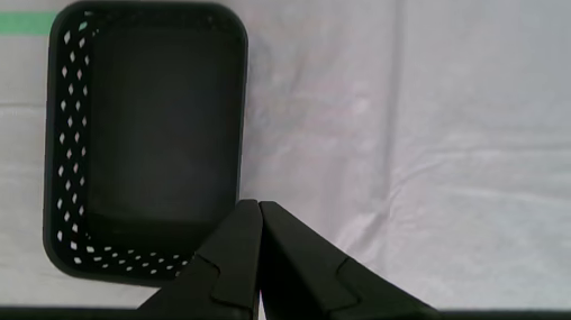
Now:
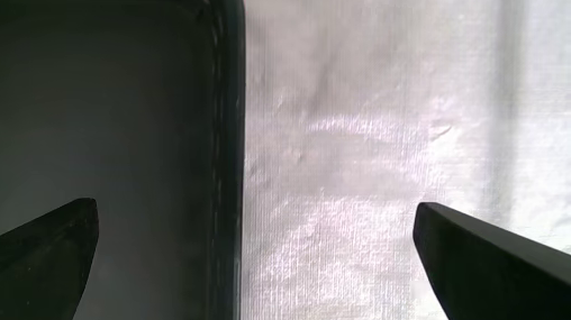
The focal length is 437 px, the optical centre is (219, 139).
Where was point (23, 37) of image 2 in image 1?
[153, 47]
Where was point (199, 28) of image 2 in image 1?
[237, 45]
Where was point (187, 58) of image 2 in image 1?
[230, 59]
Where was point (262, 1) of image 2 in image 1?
[268, 32]
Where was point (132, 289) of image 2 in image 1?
[198, 172]
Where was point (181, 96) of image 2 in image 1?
[227, 77]
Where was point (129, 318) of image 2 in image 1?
[196, 187]
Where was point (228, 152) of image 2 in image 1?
[240, 97]
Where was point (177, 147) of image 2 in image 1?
[223, 103]
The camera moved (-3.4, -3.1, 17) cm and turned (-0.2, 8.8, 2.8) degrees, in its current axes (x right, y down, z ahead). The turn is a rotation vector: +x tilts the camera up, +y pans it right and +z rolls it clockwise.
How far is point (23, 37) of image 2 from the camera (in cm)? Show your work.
In image 1: (153, 47)
Lens distortion: small
With the camera's turn undone = (153, 47) rotated by (0.2, -8.8, -2.8) degrees = (77, 47)
Shift in x = 77 - 23 = 54 px
Pixels from centre = 77 - 219 = -142 px
Depth = (focal length * move right - pixels from centre * move ahead) / shift = (437 * (-3.4) - (-142) * 17) / 54 = (-1485.8 - (-2414)) / 54 = 928.2 / 54 = 17.2 cm
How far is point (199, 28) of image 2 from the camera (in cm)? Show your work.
In image 1: (237, 45)
Lens distortion: small
With the camera's turn undone = (237, 45) rotated by (0.2, -8.8, -2.8) degrees = (165, 44)
Shift in x = 165 - 199 = -34 px
Pixels from centre = 165 - 219 = -54 px
Depth = (focal length * move right - pixels from centre * move ahead) / shift = (437 * (-3.4) - (-54) * 17) / (-34) = (-1485.8 - (-918)) / (-34) = -567.8 / (-34) = 16.7 cm
